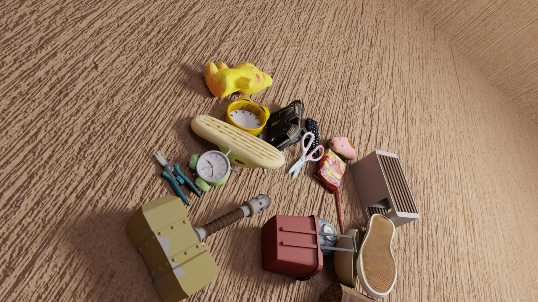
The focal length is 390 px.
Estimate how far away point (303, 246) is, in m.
0.878
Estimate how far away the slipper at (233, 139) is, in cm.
99.1
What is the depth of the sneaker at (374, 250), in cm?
106.5
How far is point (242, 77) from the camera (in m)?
1.077
